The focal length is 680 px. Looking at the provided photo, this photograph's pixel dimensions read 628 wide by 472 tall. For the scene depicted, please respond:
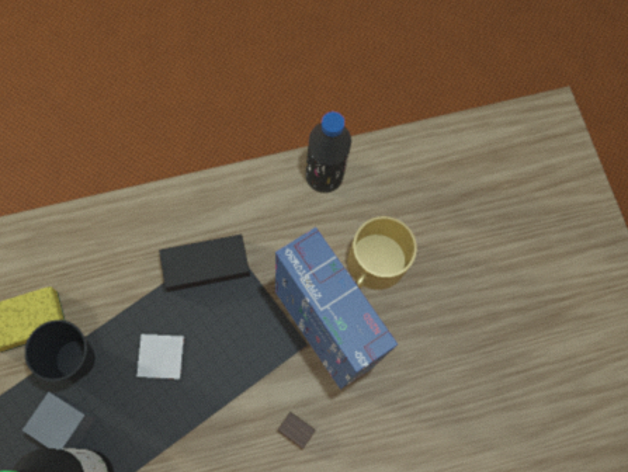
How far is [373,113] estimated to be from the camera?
1922 mm

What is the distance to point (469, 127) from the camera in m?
1.121

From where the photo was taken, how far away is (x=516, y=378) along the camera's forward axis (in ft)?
3.264

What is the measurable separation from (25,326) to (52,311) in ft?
0.140

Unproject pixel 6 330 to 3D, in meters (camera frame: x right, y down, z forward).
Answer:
(-0.441, 0.136, 0.947)

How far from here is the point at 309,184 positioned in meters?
1.067

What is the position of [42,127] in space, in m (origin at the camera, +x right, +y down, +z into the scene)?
(-0.748, -0.300, 1.858)

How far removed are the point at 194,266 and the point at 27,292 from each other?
25.7cm

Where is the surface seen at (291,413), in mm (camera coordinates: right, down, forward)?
(-32, 252, 945)

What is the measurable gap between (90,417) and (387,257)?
492mm

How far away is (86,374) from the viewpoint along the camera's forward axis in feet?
3.129

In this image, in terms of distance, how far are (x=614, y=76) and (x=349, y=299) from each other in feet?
5.051

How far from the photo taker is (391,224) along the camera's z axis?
99.6 cm

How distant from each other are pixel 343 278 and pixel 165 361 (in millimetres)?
325

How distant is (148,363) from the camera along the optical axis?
3.174ft

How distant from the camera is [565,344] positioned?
39.95 inches

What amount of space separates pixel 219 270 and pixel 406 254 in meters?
0.281

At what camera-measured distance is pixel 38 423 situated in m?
0.880
